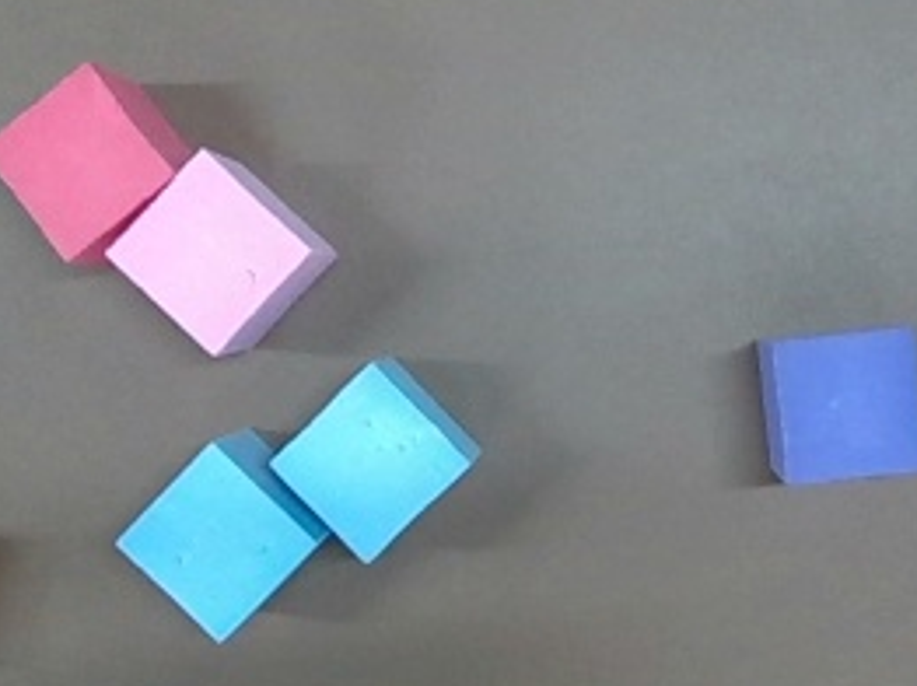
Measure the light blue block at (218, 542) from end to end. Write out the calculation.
Actual span ≈ 6.5 cm
Endpoints: (167, 593), (279, 482)
Span in the image = √((279 − 167)² + (593 − 482)²) = 158 px
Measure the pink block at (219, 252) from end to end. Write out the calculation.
Actual span ≈ 6.8 cm
Endpoints: (159, 197), (283, 311)
Span in the image = √((283 − 159)² + (311 − 197)²) = 168 px
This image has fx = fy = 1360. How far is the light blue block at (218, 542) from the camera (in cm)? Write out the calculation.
Distance = focal length × actual span ÷ span in the image = 1360 × 6.5 ÷ 158 = 55.9 cm
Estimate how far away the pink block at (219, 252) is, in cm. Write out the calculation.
Distance = focal length × actual span ÷ span in the image = 1360 × 6.8 ÷ 168 = 55.0 cm
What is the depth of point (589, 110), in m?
0.610
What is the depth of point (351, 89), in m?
0.611
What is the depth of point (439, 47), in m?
0.610
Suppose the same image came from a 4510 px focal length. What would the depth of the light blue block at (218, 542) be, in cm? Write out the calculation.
Distance = focal length × actual span ÷ span in the image = 4510 × 6.5 ÷ 158 = 185.5 cm
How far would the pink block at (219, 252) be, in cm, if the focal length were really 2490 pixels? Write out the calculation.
Distance = focal length × actual span ÷ span in the image = 2490 × 6.8 ÷ 168 = 100.8 cm
